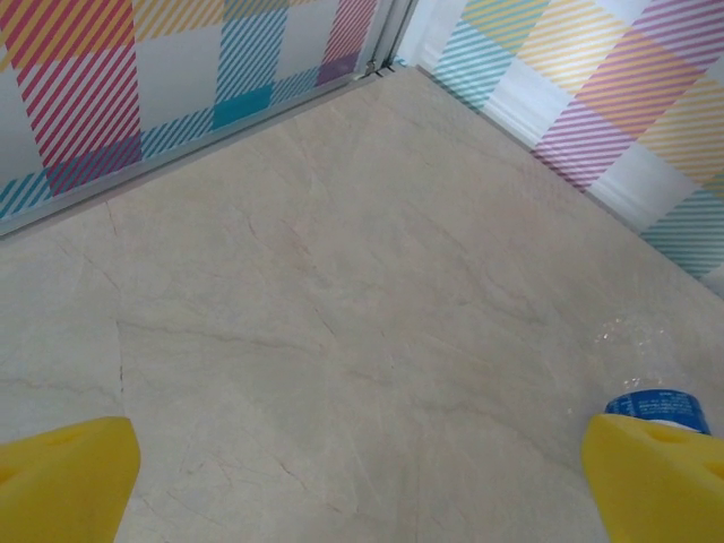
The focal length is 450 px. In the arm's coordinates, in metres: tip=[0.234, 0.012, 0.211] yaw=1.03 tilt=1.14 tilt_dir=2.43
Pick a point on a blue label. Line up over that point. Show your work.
Blue label: pixel (668, 406)
Spot straight below the gripper: below the picture
Gap right in the picture ≈ 0.283 m
Gap up in the picture ≈ 0.087 m
Picture right, in the arm's axes = (cos(yaw), sin(yaw)) = (cos(1.03), sin(1.03)) = (0.515, 0.857)
Picture up, in the arm's axes = (-sin(yaw), cos(yaw)) = (-0.857, 0.515)
Move = gap right × picture right + gap up × picture up = 0.283 × (0.515, 0.857) + 0.087 × (-0.857, 0.515) = (0.071, 0.287) m
New position = tip + move = (0.234, 0.012) + (0.071, 0.287) = (0.305, 0.299) m
Length of the move = √(0.071² + 0.287²) = 0.296 m
Lined up already (within 0.02 m)? 0.296 ≥ 0.02, so no
